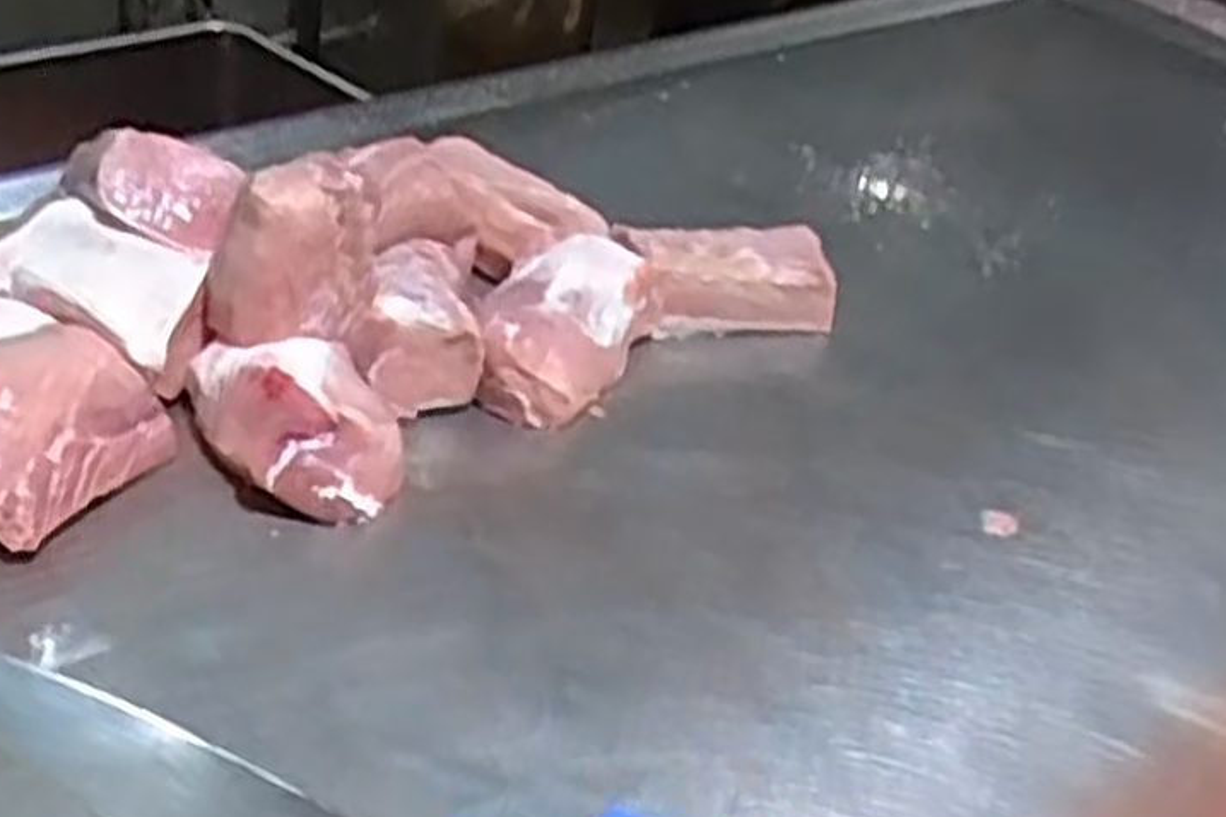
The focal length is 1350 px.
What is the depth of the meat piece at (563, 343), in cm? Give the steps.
Opposite edges: (564, 239), (564, 425)
Physical size ≈ 15.2 cm
Apparent size = 425 - 239 = 186 px
Distance = focal length × physical size / apparent size = 1350 × 15.2 / 186 = 110.3 cm
